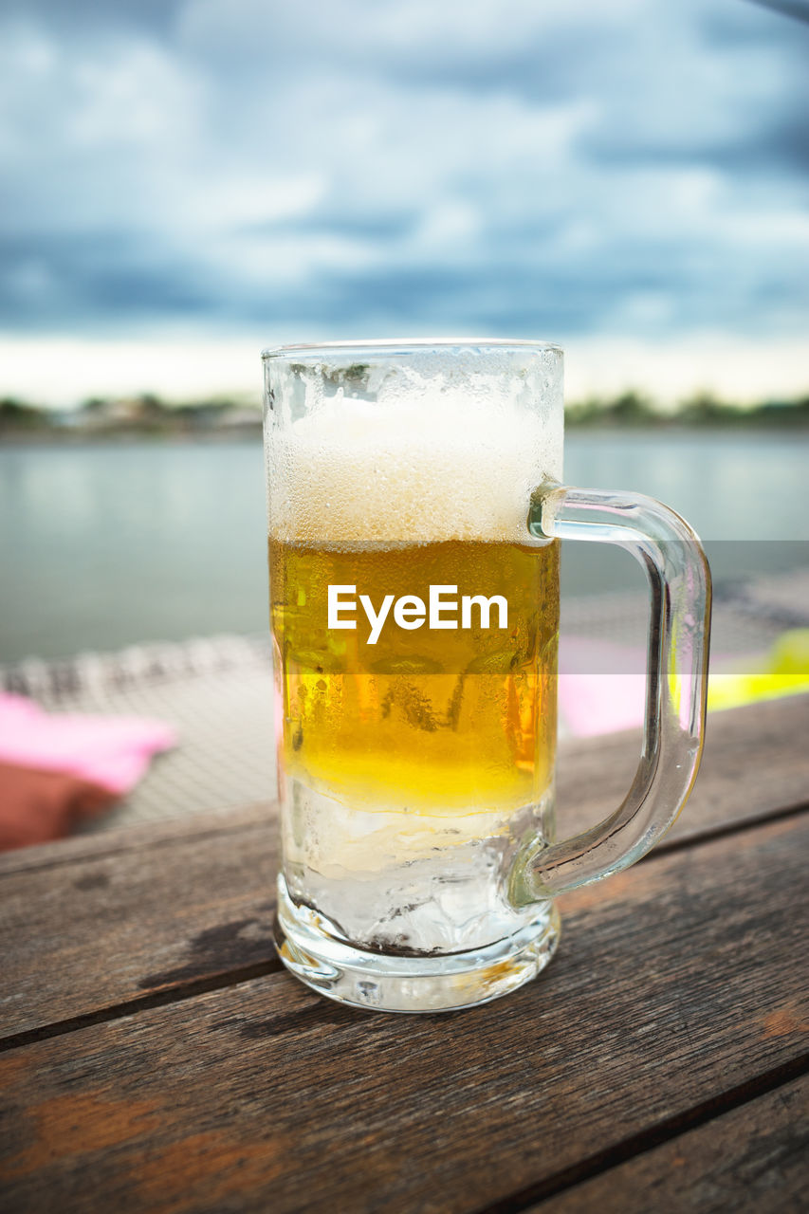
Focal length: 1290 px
I'd like the distance from the camera to the glass rim. Give it in inches. -> About 13.2 in
In this photo, does the mug lie less than 20 in from the point the shot was taken from? -> Yes
At what distance from the camera does the glass handle appear? Give it in inches. -> About 13.5 in
What is the true 3D distance from the glass base seen at [408, 974] to the mug seen at [447, 666]? Give it in inches. -> About 3.4 in
Give the depth of the glass base relative to the camera. Give it in inches. -> About 13.8 in
